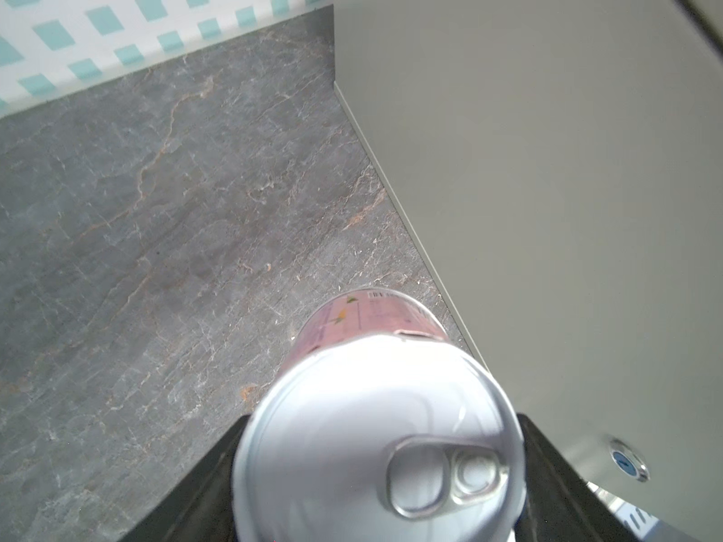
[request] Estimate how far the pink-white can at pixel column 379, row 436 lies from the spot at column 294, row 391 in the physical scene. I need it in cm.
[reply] 2.4 cm
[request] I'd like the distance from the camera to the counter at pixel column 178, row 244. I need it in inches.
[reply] 15.6 in
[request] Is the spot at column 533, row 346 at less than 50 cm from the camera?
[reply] yes
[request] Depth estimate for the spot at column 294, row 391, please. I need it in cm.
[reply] 7.5 cm
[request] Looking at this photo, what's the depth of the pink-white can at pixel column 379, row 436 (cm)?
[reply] 7.7 cm
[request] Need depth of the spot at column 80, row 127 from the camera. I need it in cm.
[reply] 42.4 cm
